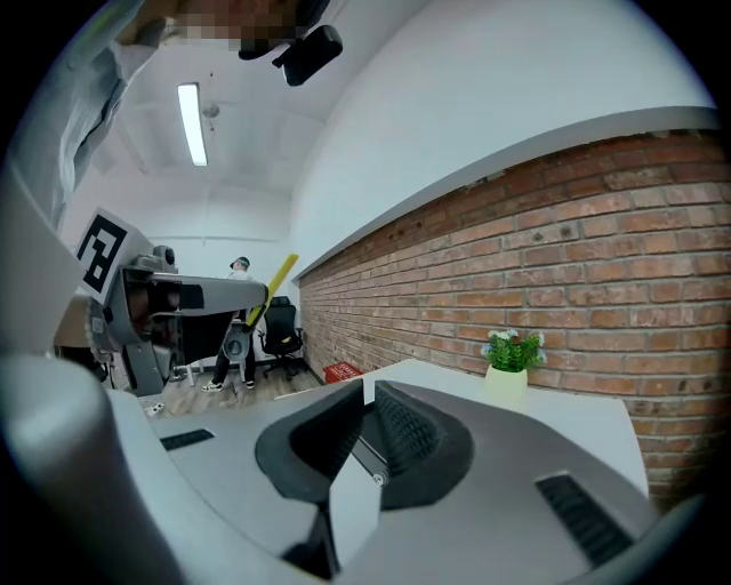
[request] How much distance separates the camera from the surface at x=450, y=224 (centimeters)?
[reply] Roughly 63.9 centimeters
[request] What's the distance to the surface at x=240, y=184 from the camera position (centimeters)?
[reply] Roughly 280.6 centimeters
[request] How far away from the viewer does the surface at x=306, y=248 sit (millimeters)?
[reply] Roughly 2029 millimeters
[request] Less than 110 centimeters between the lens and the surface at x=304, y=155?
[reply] No
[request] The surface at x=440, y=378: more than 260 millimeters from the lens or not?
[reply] Yes
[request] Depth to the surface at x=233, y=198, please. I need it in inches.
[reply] Roughly 109.7 inches
